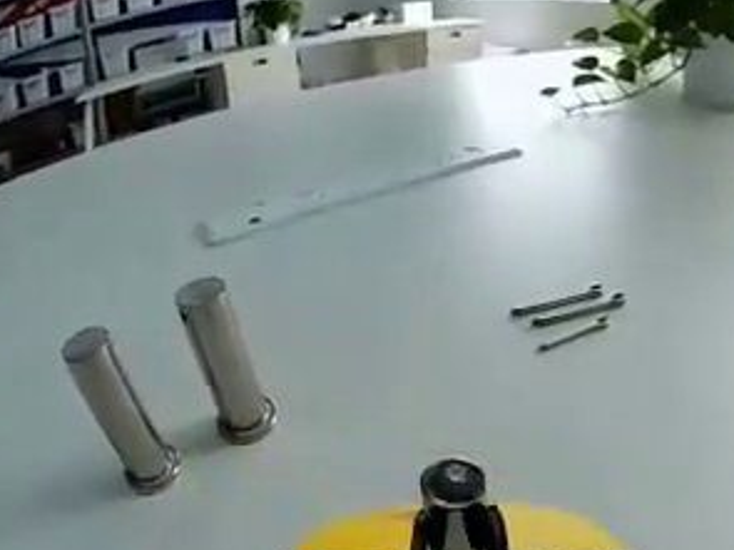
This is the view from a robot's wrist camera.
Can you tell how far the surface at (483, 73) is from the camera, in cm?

Around 94.0 cm

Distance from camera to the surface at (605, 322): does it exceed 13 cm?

Yep

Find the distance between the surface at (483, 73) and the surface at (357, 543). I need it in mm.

Around 981 mm

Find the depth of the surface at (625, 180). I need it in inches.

Around 15.4 in

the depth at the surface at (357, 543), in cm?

Around 8.9 cm

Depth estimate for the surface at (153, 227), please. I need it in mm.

Around 436 mm

